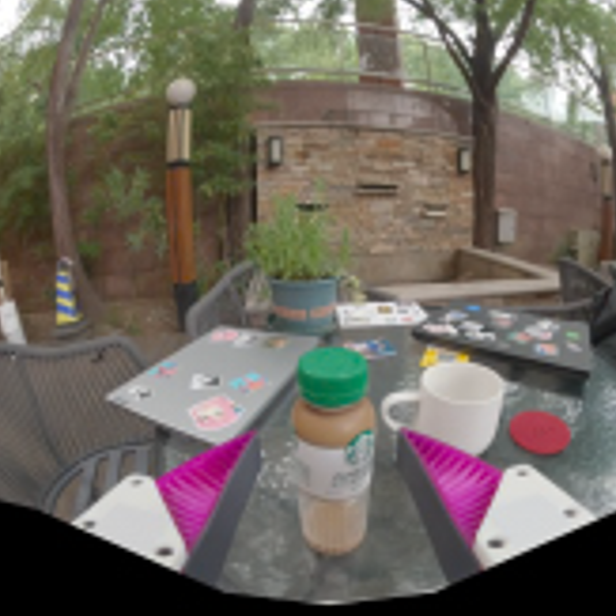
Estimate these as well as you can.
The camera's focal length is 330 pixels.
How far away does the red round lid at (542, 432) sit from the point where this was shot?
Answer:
30.7 cm
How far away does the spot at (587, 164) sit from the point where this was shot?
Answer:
396.7 cm
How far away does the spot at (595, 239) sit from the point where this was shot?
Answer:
403.6 cm
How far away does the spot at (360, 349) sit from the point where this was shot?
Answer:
58.9 cm
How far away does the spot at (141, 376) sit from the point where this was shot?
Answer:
46.6 cm
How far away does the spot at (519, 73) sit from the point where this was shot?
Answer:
332.5 cm
